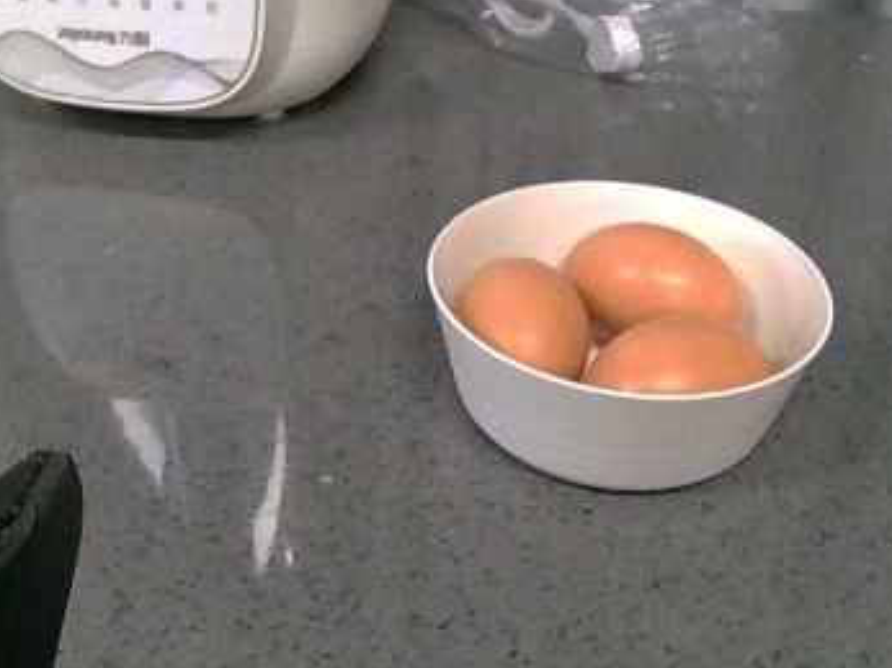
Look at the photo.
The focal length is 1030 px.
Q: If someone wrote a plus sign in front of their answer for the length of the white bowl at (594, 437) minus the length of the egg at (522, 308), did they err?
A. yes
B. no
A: B
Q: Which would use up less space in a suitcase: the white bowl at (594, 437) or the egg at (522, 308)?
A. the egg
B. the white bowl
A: A
